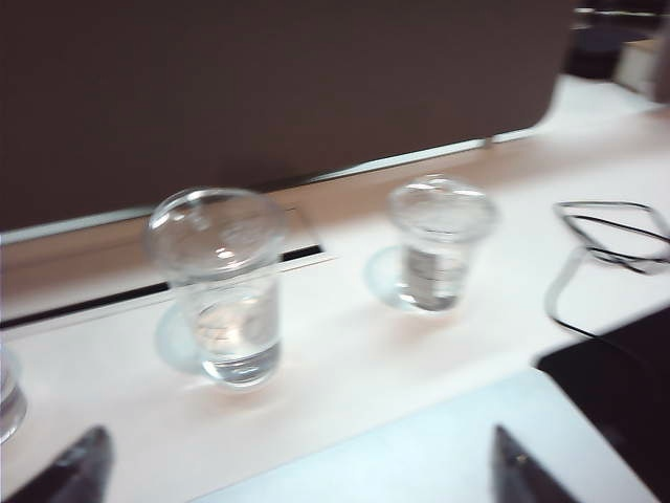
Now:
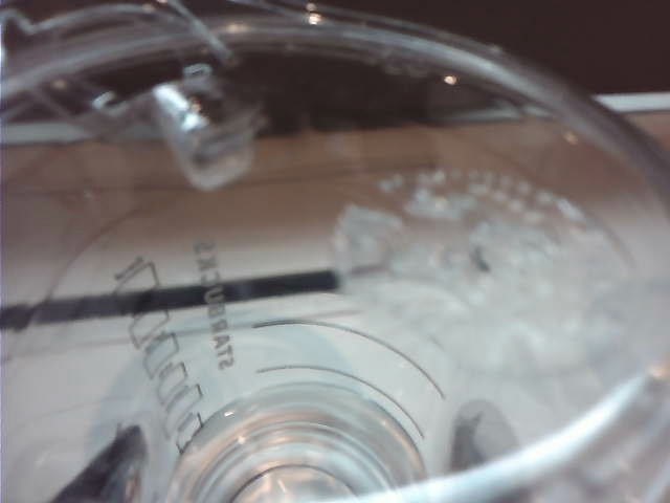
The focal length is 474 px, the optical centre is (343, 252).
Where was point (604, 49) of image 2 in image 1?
[381, 133]
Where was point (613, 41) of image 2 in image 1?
[384, 129]
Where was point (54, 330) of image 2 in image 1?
[124, 303]
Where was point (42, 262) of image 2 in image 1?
[108, 278]
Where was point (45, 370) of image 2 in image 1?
[125, 317]
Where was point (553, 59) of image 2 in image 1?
[355, 142]
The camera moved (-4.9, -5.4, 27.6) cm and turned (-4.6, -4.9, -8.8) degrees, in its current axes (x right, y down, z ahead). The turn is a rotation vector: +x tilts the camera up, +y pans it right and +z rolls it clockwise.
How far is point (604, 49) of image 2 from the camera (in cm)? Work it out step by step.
Match in image 1: (381, 133)
Lens distortion: small
Without the rotation = (381, 133) rotated by (4.6, 4.9, 8.8) degrees = (445, 101)
Parallax in x = 445 − 604 = -159 px
Pixels from centre = 445 − 343 = 102 px
Depth = (focal length × move right − pixels from centre × move ahead) / parallax = (474 × (-4.9) − 102 × 27.6) / (-159) = (-2322.6 − 2815.2) / (-159) = -5137.8 / (-159) = 32.3 cm
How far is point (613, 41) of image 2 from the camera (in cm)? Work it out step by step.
Match in image 1: (384, 129)
Lens distortion: small
Without the rotation = (384, 129) rotated by (4.6, 4.9, 8.8) degrees = (449, 97)
Parallax in x = 449 − 613 = -164 px
Pixels from centre = 449 − 343 = 106 px
Depth = (focal length × move right − pixels from centre × move ahead) / parallax = (474 × (-4.9) − 106 × 27.6) / (-164) = (-2322.6 − 2925.6) / (-164) = -5248.2 / (-164) = 32.0 cm
